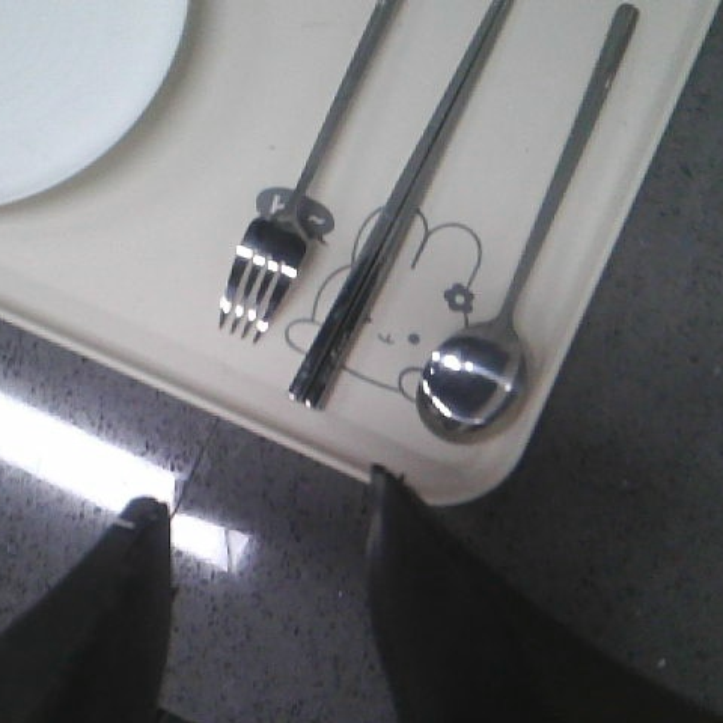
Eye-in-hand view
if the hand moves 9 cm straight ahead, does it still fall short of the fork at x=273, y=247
Yes.
